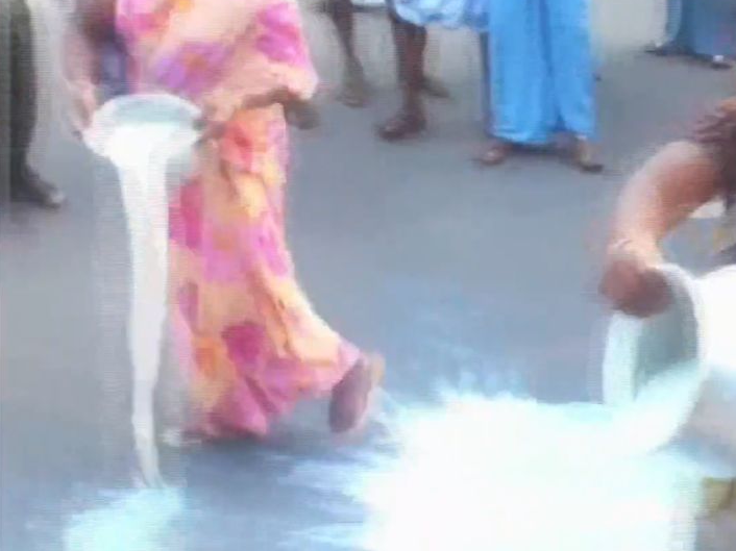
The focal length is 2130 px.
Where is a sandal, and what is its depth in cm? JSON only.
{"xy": [357, 394], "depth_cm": 415.8}
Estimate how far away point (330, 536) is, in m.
4.18
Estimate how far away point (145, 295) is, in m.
4.09
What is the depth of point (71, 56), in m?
3.99
